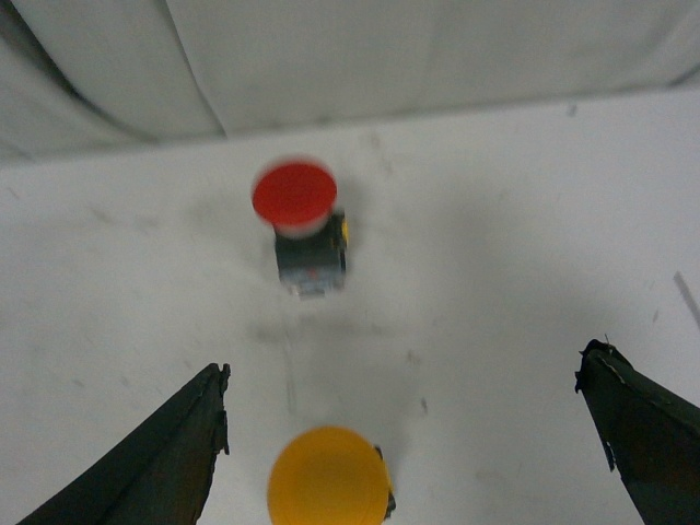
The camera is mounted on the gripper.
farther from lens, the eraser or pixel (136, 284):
Eraser not found.
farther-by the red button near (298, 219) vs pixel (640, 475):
9.3 cm.
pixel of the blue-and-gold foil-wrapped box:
No blue-and-gold foil-wrapped box in this image.
